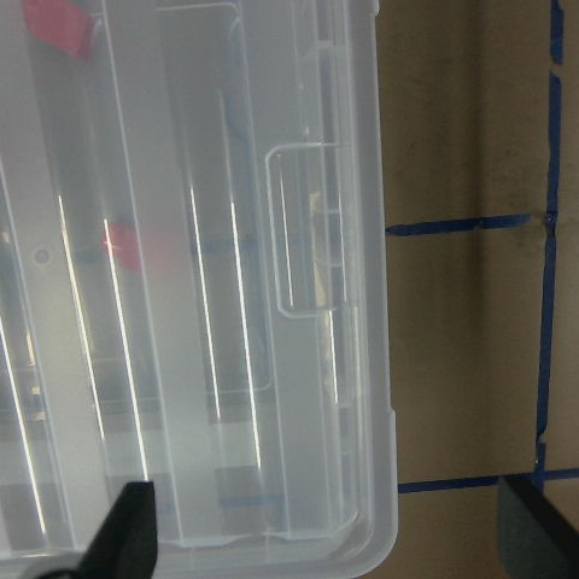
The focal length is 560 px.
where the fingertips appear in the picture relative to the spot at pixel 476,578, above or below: Above.
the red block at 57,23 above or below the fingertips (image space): Above.
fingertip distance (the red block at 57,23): 30.1cm.
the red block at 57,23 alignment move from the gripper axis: Left: 14.2cm; up: 19.6cm.
